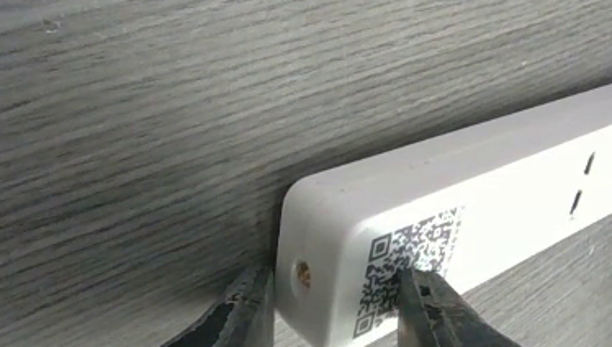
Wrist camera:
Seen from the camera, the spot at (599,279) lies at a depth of 29 cm.
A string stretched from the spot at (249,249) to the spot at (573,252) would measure 16 cm.
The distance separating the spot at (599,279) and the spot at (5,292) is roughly 25 cm.
